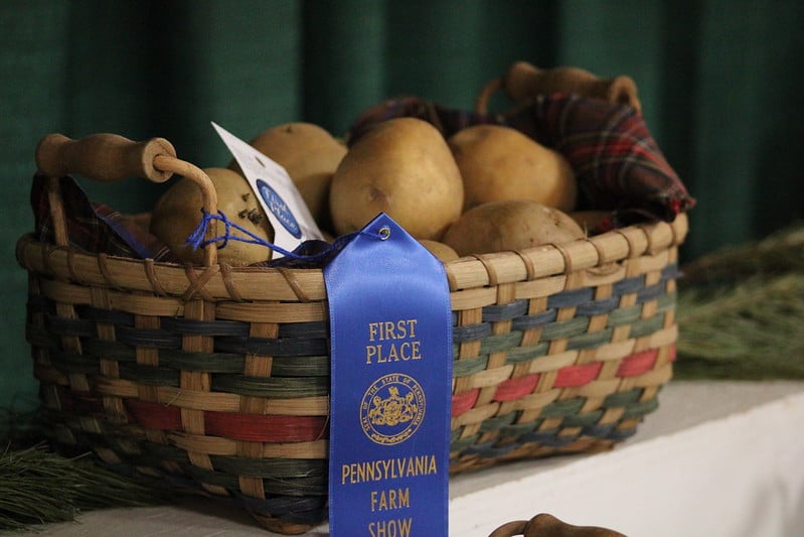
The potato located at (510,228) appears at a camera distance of 74.9 centimeters.
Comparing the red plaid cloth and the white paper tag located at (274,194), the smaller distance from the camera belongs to the white paper tag.
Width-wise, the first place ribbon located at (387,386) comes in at 5.2 centimeters.
